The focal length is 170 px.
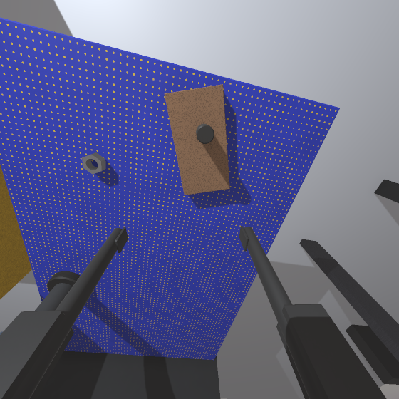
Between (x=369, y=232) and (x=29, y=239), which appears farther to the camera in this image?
(x=369, y=232)

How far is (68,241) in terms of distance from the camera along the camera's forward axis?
1.294 ft

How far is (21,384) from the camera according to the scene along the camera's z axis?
0.200 ft

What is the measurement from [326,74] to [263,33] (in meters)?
0.447

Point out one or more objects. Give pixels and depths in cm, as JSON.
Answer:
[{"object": "cylinder", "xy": [205, 133], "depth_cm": 23.3}, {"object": "nut", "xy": [89, 165], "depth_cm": 31.1}, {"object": "box", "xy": [191, 154], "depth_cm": 29.3}]

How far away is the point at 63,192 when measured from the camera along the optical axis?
341 millimetres

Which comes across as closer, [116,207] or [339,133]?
[116,207]

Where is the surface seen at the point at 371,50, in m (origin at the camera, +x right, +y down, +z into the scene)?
(0.989, -0.858, 0.969)

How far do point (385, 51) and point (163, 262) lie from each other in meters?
1.641

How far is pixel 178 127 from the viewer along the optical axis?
0.274 meters

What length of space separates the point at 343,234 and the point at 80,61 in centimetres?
206.5

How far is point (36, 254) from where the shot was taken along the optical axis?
0.409m

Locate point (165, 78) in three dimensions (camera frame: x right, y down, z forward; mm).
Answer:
(-54, -190, 263)

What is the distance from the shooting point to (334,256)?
65.95 inches

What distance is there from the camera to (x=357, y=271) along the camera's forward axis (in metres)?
1.780

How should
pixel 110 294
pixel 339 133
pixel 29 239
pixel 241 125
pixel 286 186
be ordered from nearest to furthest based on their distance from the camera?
1. pixel 241 125
2. pixel 286 186
3. pixel 29 239
4. pixel 110 294
5. pixel 339 133

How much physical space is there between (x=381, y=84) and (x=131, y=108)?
1.562 meters

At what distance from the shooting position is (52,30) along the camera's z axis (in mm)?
891
